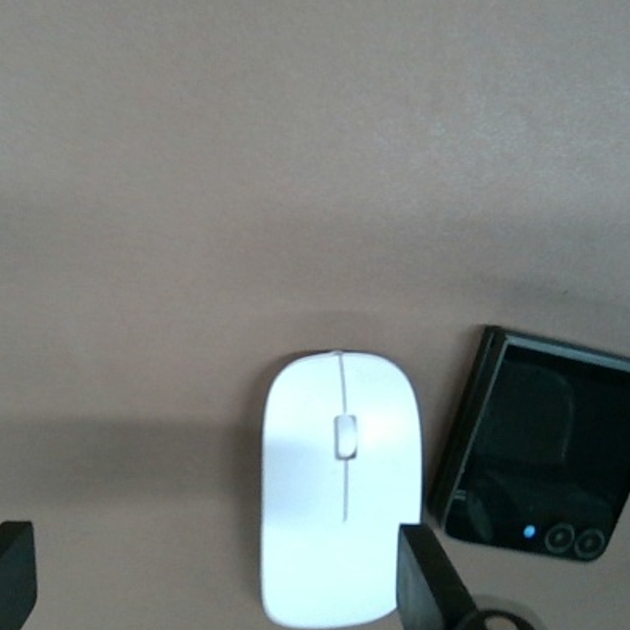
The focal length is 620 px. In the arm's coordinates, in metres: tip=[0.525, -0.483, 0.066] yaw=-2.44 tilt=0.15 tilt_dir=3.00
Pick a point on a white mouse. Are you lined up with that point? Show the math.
White mouse: pixel (342, 441)
Going straight down, the gripper lands at: (208, 457)
Offset right in the image ≈ 0.045 m
Offset up in the image ≈ 0.013 m
Image right, in the arm's axes = (cos(yaw), sin(yaw)) = (cos(-2.44), sin(-2.44)) = (-0.764, -0.645)
Image up, in the arm's axes = (-sin(yaw), cos(yaw)) = (0.645, -0.764)
Move = offset right · image right + offset up · image up = 0.045 · (-0.764, -0.645) + 0.013 · (0.645, -0.764) = (-0.026, -0.039) m
Target = tip + move = (0.525, -0.483) + (-0.026, -0.039) = (0.499, -0.522) m
Distance to move = √((-0.026)² + (-0.039)²) = 0.047 m
Lined up (within 0.02 m)? 0.047 ≥ 0.02, so no
